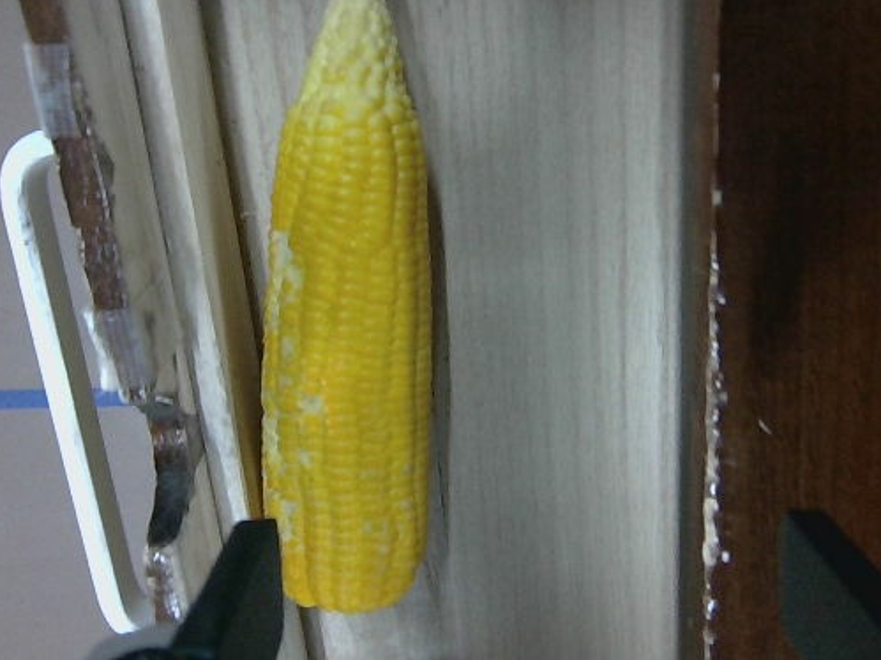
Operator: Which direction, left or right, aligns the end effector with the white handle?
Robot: left
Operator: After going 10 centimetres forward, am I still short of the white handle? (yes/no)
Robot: no
